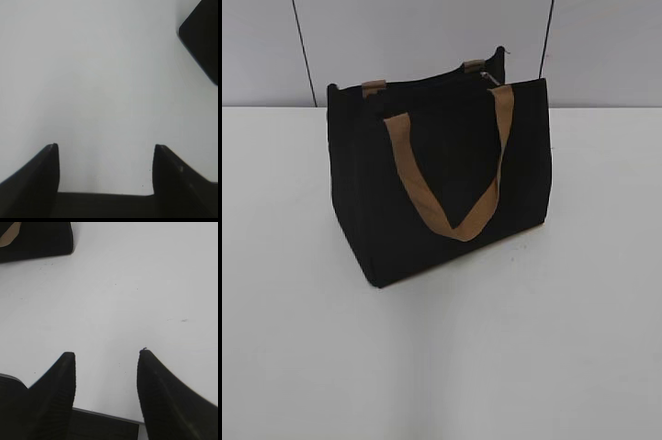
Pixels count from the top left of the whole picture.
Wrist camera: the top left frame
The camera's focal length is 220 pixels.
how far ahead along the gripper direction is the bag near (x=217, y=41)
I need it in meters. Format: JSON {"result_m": 0.295}
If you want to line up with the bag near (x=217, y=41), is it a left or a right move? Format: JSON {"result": "right"}
